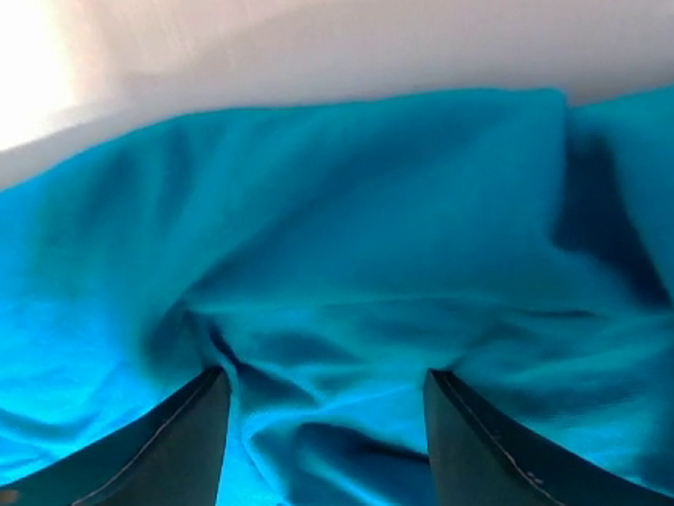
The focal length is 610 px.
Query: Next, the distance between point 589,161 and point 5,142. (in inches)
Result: 3.8 inches
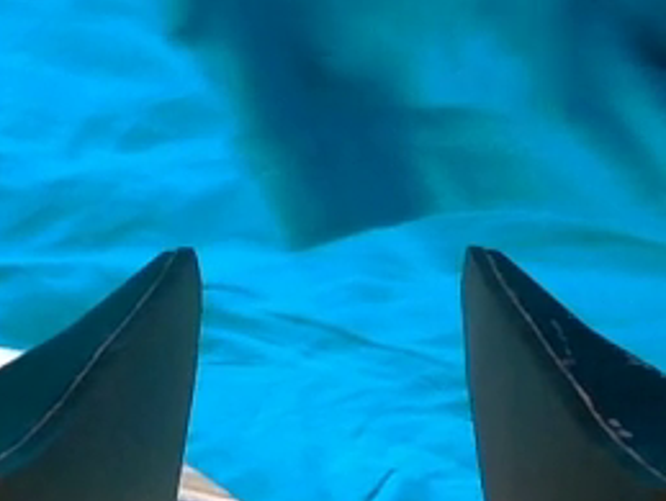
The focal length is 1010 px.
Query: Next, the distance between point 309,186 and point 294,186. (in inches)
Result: 0.1 inches
